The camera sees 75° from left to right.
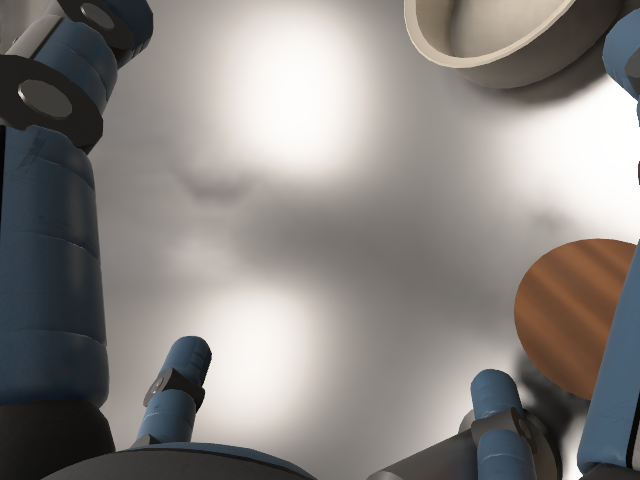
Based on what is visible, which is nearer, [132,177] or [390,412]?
[390,412]

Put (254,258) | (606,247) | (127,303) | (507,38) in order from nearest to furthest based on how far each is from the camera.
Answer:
(606,247) < (507,38) < (254,258) < (127,303)

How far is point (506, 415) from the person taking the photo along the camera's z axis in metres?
0.179

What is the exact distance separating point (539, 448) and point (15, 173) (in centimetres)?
23.6

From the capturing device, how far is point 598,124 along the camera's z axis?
0.670 feet

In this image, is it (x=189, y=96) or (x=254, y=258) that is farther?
(x=189, y=96)

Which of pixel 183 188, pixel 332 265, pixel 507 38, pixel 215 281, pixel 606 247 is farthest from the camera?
pixel 183 188

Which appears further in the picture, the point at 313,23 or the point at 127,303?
the point at 127,303

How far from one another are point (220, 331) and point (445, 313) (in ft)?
0.909

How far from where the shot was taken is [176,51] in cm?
60.4

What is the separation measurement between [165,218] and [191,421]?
456mm

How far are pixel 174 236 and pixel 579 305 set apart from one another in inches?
19.10

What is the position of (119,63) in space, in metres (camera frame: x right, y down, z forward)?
(-0.053, -0.047, 0.111)

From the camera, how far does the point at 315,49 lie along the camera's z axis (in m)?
0.370

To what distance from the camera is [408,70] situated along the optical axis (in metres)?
0.292

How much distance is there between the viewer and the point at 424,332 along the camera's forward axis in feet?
0.878

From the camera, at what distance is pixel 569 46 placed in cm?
20.3

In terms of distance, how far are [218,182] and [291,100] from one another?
0.145m

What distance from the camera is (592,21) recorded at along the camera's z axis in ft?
0.641

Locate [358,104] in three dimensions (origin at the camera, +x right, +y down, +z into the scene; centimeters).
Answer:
(3.0, -10.6, 32.6)

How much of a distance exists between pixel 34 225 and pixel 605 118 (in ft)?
0.773

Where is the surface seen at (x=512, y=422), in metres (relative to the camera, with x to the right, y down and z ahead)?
(0.081, 0.077, 0.175)

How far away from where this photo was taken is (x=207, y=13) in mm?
537
